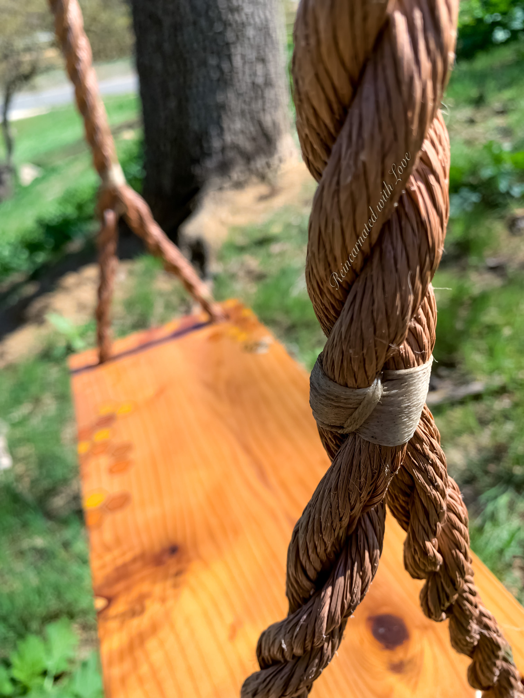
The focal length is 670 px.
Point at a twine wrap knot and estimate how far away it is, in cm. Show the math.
Pixel: (372, 404)
Opposite edges: (309, 404), (424, 401)
Span in pixels = sqrt((424 - 309)**2 + (404 - 401)**2) = 115 px
True span ~ 3.5 cm
Depth = focal length * true span / span in pixels = 670 * 3.5 / 115 = 20.4 cm
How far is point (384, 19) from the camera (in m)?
0.185
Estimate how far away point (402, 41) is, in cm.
18.5
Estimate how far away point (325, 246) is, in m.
0.194
